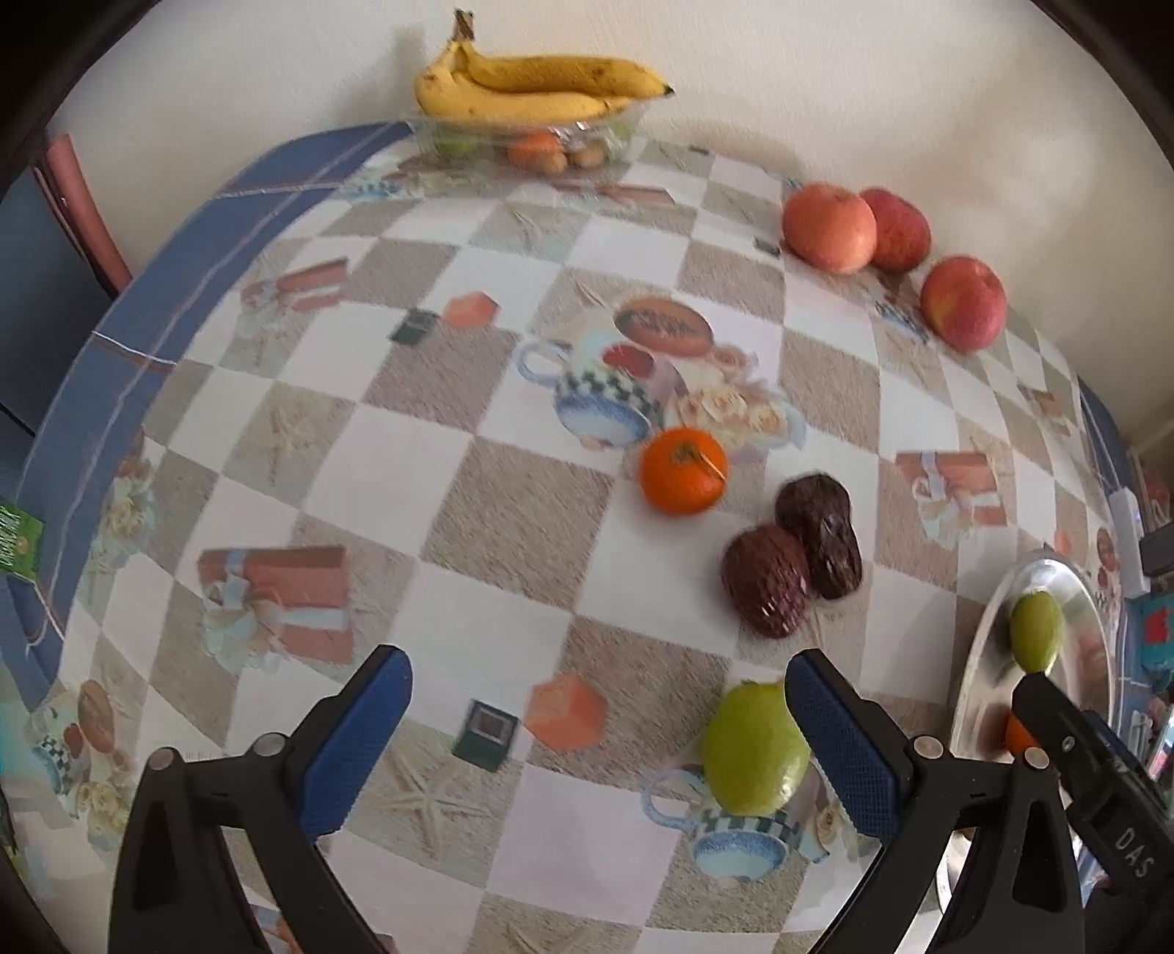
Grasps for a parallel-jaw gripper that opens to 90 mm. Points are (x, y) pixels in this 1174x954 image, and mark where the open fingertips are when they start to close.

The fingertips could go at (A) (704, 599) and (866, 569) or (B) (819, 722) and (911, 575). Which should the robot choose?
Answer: A

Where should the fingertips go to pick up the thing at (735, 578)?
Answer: [[763, 478], [840, 620]]

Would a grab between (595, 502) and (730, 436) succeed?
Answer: Yes

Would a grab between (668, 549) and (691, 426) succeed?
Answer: Yes

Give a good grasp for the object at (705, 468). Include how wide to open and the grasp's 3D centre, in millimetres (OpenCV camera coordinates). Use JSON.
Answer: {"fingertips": [[618, 448], [734, 517]], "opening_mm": 58, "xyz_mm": [35, -14, 187]}

